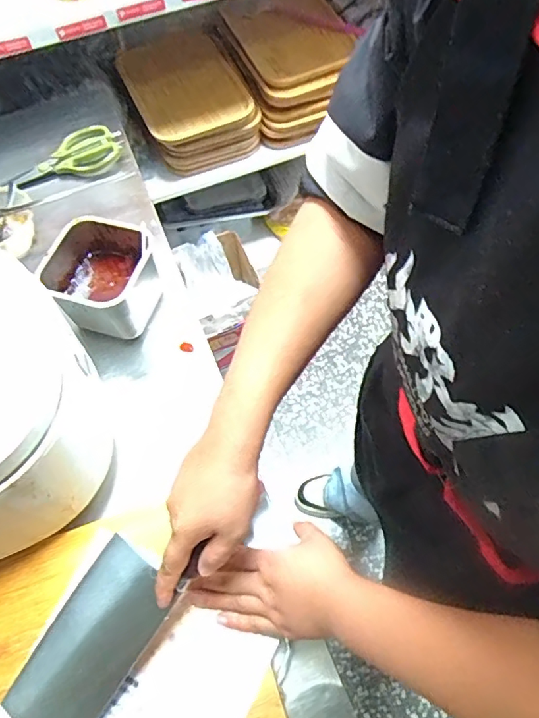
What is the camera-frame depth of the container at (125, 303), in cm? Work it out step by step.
Opposite edges: (37, 276), (160, 276)
Actual span parallel to the image plane ~ 15.4 cm
Apparent span = 160 - 37 = 123 px
Focal length ~ 510 px
Distance = focal length * actual span / apparent span = 510 * 15.4 / 123 = 63.9 cm
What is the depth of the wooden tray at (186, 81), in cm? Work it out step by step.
Opposite edges: (136, 107), (237, 70)
Actual span parallel to the image plane ~ 24.9 cm
Apparent span = sqrt((237 - 136)**2 + (107 - 70)**2) = 108 px
Distance = focal length * actual span / apparent span = 510 * 24.9 / 108 = 117.6 cm
